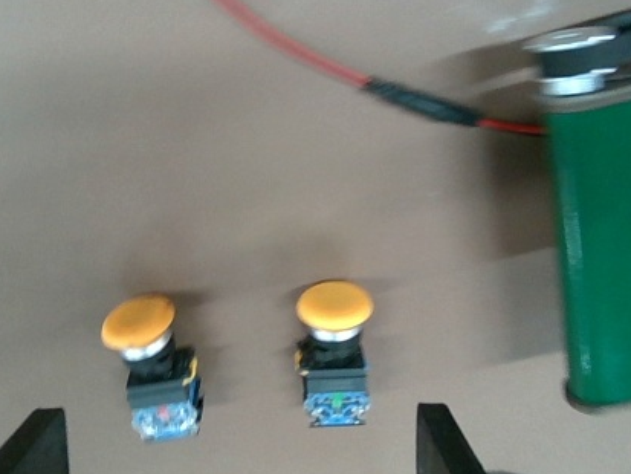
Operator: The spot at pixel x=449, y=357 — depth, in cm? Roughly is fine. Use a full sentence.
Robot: The camera is separated from the spot at pixel x=449, y=357 by 36 centimeters.
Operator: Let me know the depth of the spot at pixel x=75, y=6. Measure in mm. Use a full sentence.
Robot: The spot at pixel x=75, y=6 has a depth from the camera of 260 millimeters.
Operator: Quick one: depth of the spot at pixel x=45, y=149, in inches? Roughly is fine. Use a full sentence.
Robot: In camera coordinates, the spot at pixel x=45, y=149 has a depth of 11 inches.
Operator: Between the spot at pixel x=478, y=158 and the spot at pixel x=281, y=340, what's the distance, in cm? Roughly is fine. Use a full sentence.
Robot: The estimated distance from the spot at pixel x=281, y=340 to the spot at pixel x=478, y=158 is 15 centimeters.
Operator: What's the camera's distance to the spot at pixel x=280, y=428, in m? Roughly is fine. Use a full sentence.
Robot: The distance between the lens and the spot at pixel x=280, y=428 is 0.38 meters.
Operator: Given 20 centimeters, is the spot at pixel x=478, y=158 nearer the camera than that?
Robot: no
